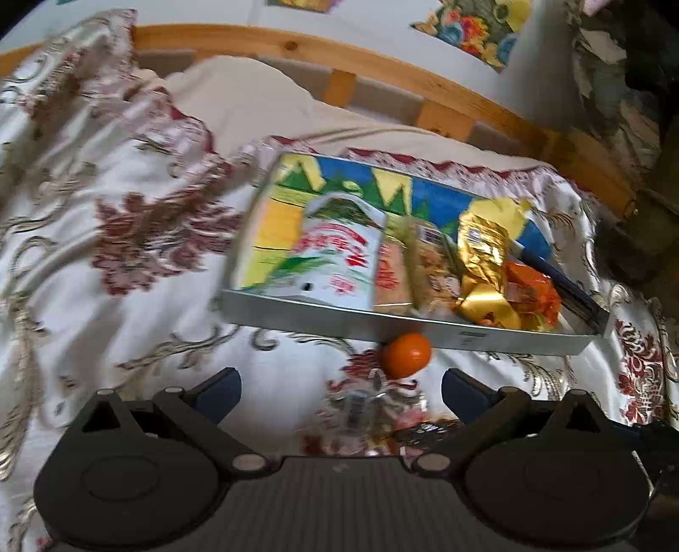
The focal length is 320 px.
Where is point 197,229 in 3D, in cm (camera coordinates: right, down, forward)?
(-13.3, -6.1, 26.4)

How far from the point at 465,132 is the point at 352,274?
0.52 m

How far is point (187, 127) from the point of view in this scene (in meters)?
0.33

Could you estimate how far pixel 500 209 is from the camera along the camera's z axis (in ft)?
1.32

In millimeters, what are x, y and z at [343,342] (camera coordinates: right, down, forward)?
(1, 32, 217)

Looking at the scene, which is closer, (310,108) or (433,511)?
(433,511)

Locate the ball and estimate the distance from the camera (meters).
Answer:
(406, 355), 0.202 meters

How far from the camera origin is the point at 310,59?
0.44 metres

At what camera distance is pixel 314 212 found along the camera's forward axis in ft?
0.99

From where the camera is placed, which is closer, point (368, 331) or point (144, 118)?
point (368, 331)

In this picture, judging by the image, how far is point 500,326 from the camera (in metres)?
0.23

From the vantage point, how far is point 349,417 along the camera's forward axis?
18.0cm

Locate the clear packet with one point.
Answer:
[365,416]

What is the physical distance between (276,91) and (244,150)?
167 millimetres

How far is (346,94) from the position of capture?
497 mm

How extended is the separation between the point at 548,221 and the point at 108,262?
22.69 inches

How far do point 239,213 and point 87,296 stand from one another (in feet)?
0.57

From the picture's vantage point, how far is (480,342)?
0.23 metres

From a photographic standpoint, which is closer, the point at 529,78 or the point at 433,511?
the point at 433,511
